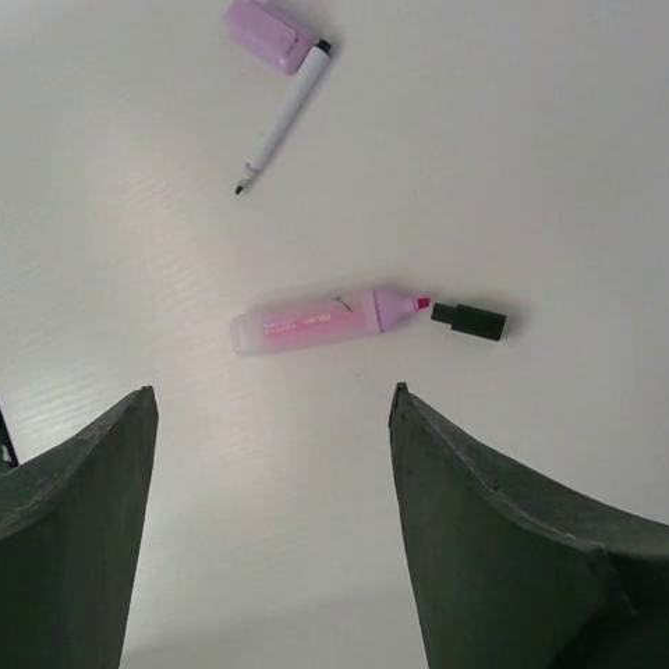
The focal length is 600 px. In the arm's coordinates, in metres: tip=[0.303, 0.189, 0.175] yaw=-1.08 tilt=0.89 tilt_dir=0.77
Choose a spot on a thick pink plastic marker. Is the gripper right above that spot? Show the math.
Thick pink plastic marker: pixel (318, 321)
Spot straight below the gripper: (381, 352)
Error right in the picture: about -0.030 m
Error up in the picture: about 0.016 m
Picture right, in the arm's axes = (cos(yaw), sin(yaw)) = (cos(-1.08), sin(-1.08)) = (0.471, -0.882)
Picture up, in the arm's axes = (-sin(yaw), cos(yaw)) = (0.882, 0.471)
Move = error right * picture right + error up * picture up = -0.030 * (0.471, -0.882) + 0.016 * (0.882, 0.471) = (0.000, 0.034) m
Target = tip + move = (0.303, 0.189) + (0.000, 0.034) = (0.303, 0.223) m
Distance to move = sqrt(0.000^2 + 0.034^2) = 0.034 m
Lined up (within 0.02 m)? 0.034 >= 0.02, so no
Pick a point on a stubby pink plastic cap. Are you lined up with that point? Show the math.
Stubby pink plastic cap: pixel (269, 31)
Spot straight below the gripper: (381, 352)
Error right in the picture: about -0.056 m
Error up in the picture: about 0.161 m
Picture right, in the arm's axes = (cos(yaw), sin(yaw)) = (cos(-1.08), sin(-1.08)) = (0.471, -0.882)
Picture up, in the arm's axes = (-sin(yaw), cos(yaw)) = (0.882, 0.471)
Move = error right * picture right + error up * picture up = -0.056 * (0.471, -0.882) + 0.161 * (0.882, 0.471) = (0.116, 0.125) m
Target = tip + move = (0.303, 0.189) + (0.116, 0.125) = (0.419, 0.314) m
Distance to move = sqrt(0.116^2 + 0.125^2) = 0.171 m
Lined up (within 0.02 m)? 0.171 >= 0.02, so no
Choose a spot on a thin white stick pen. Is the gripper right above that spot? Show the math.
Thin white stick pen: pixel (283, 119)
Spot straight below the gripper: (381, 352)
Error right in the picture: about -0.050 m
Error up in the picture: about 0.120 m
Picture right, in the arm's axes = (cos(yaw), sin(yaw)) = (cos(-1.08), sin(-1.08)) = (0.471, -0.882)
Picture up, in the arm's axes = (-sin(yaw), cos(yaw)) = (0.882, 0.471)
Move = error right * picture right + error up * picture up = -0.050 * (0.471, -0.882) + 0.120 * (0.882, 0.471) = (0.082, 0.101) m
Target = tip + move = (0.303, 0.189) + (0.082, 0.101) = (0.385, 0.290) m
Distance to move = sqrt(0.082^2 + 0.101^2) = 0.130 m
Lined up (within 0.02 m)? 0.130 >= 0.02, so no
